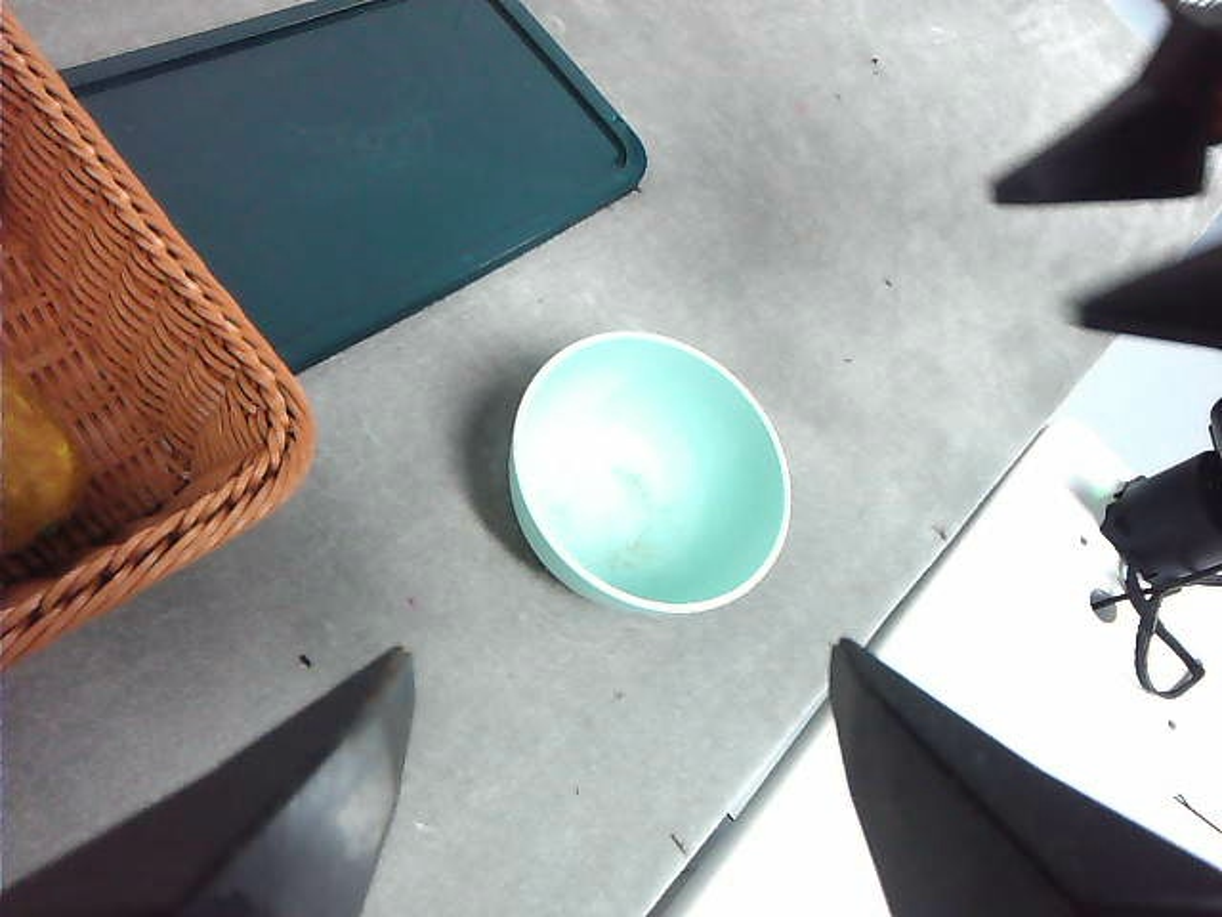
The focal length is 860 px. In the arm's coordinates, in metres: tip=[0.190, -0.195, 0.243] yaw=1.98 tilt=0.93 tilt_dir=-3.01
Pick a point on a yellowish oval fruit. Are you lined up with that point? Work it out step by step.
Yellowish oval fruit: pixel (21, 469)
Going straight down, the gripper lands at: (416, 845)
Gap right in the image ~ -0.137 m
Gap up in the image ~ 0.094 m
Image right, in the arm's axes = (cos(yaw), sin(yaw)) = (cos(1.98), sin(1.98)) = (-0.398, 0.917)
Image up, in the arm's axes = (-sin(yaw), cos(yaw)) = (-0.917, -0.398)
Move = gap right * image right + gap up * image up = -0.137 * (-0.398, 0.917) + 0.094 * (-0.917, -0.398) = (-0.032, -0.163) m
Goal = tip + move = (0.190, -0.195) + (-0.032, -0.163) = (0.158, -0.358) m
Length of the move = sqrt((-0.032)**2 + (-0.163)**2) = 0.166 m
Lined up (within 0.02 m)? 0.166 >= 0.02, so no
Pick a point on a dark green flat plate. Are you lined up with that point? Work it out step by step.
Dark green flat plate: pixel (342, 151)
Going straight down, the gripper lands at: (416, 845)
Gap right in the image ~ -0.071 m
Gap up in the image ~ 0.292 m
Image right, in the arm's axes = (cos(yaw), sin(yaw)) = (cos(1.98), sin(1.98)) = (-0.398, 0.917)
Image up, in the arm's axes = (-sin(yaw), cos(yaw)) = (-0.917, -0.398)
Move = gap right * image right + gap up * image up = -0.071 * (-0.398, 0.917) + 0.292 * (-0.917, -0.398) = (-0.240, -0.181) m
Goal = tip + move = (0.190, -0.195) + (-0.240, -0.181) = (-0.050, -0.376) m
Length of the move = sqrt((-0.240)**2 + (-0.181)**2) = 0.301 m
Lined up (within 0.02 m)? 0.301 >= 0.02, so no
